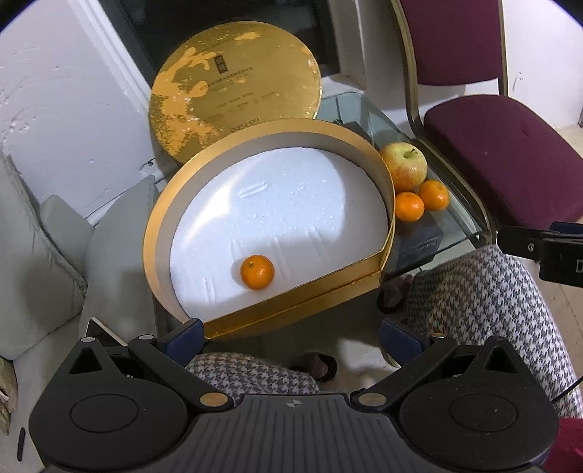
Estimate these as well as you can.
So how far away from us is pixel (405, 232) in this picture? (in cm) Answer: 38.9 cm
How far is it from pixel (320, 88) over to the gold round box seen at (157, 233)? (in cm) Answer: 40.3 cm
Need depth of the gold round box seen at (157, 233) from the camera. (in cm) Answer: 39.6 cm
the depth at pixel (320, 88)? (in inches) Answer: 18.0 in
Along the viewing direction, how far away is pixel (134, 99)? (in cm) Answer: 43.5 cm
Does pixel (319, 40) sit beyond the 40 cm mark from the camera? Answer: yes
